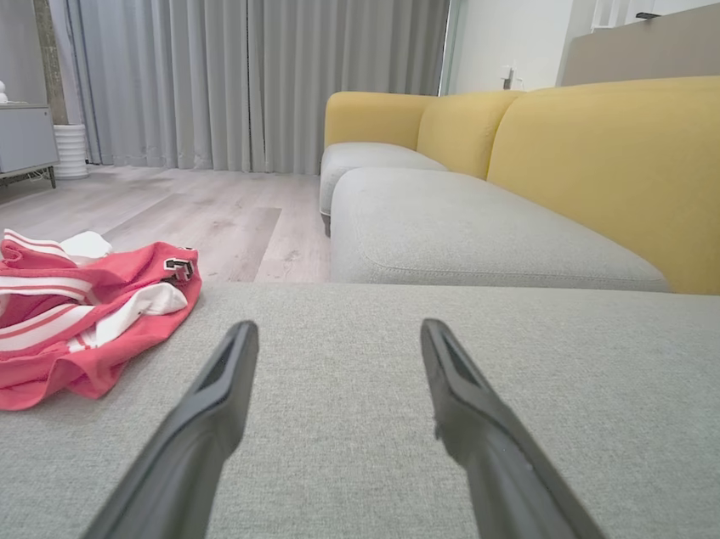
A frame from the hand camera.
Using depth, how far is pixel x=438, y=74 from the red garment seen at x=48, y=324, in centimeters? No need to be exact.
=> ~382 centimetres.
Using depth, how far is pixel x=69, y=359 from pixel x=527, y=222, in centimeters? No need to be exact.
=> ~83 centimetres.
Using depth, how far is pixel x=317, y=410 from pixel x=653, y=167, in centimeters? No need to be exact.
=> ~91 centimetres.
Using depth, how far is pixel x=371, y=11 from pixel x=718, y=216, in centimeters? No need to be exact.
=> ~336 centimetres.
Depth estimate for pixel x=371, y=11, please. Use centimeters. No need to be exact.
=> ~340 centimetres.
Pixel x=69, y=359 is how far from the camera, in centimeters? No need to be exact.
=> ~24 centimetres.
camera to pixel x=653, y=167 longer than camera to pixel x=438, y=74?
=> No.
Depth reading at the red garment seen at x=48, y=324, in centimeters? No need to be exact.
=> ~28 centimetres.
